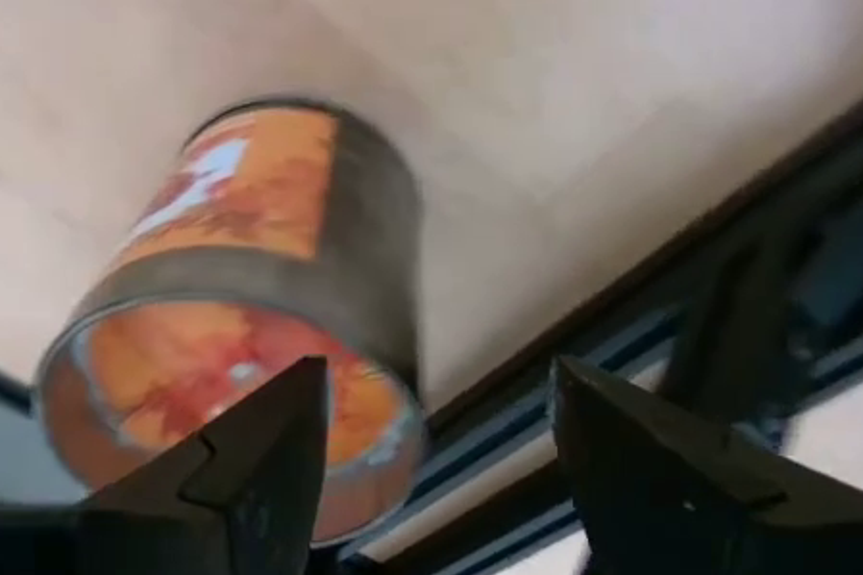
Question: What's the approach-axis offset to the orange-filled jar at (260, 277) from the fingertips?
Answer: 1.3 centimeters.

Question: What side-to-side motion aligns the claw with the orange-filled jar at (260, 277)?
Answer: It comes to 3.2 centimeters to the left.

